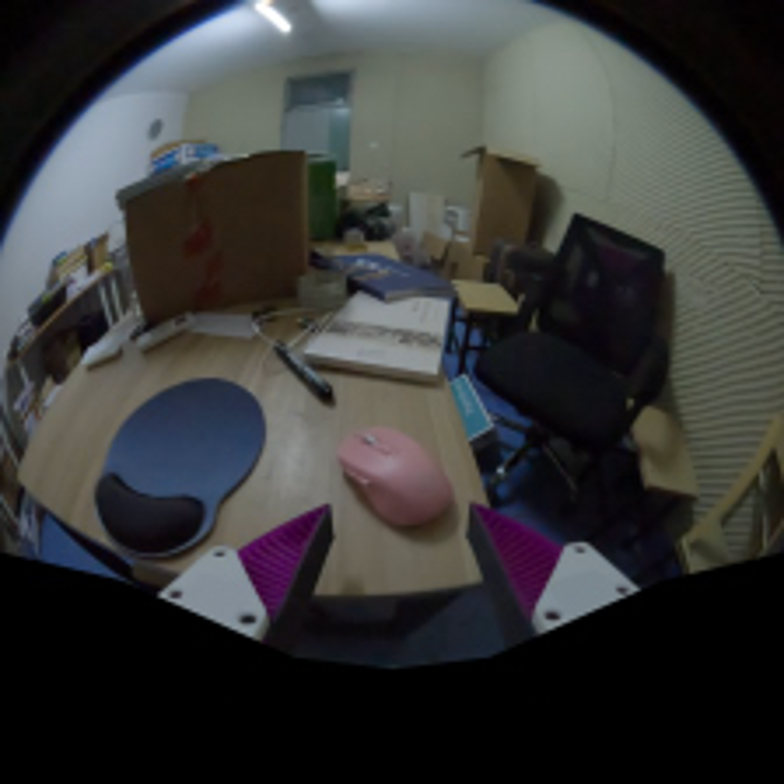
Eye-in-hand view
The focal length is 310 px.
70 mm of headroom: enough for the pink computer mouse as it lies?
Yes.
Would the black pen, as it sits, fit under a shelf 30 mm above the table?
Yes.
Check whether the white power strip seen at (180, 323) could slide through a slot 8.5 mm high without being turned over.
No.
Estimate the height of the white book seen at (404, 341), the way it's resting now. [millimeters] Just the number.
17
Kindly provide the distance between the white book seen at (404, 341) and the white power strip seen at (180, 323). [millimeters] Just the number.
432
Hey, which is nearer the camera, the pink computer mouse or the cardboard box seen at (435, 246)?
pink computer mouse
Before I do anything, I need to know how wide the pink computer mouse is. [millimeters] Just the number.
60
